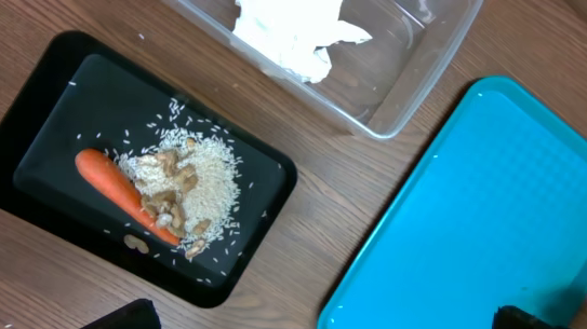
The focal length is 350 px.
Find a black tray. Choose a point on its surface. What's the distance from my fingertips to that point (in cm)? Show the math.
Where the fingertips would meet: at (324, 319), depth: about 9.5 cm
Black tray: at (89, 96), depth: about 36.9 cm
Forward = object depth - fingertip depth = 36.9 - 9.5 = 27.4 cm
Right of the fingertips: about -25.3 cm
Down from the fingertips: about -13.9 cm
Straight-line distance = sqrt(forward^2 + right^2 + down^2) = sqrt(27.4^2 + (-25.3)^2 + (-13.9)^2) = 39.8 cm
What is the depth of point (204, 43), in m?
0.387
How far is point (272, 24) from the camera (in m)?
0.360
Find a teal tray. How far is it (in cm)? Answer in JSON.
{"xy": [506, 221], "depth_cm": 46.5}
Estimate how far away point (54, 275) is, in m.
0.381
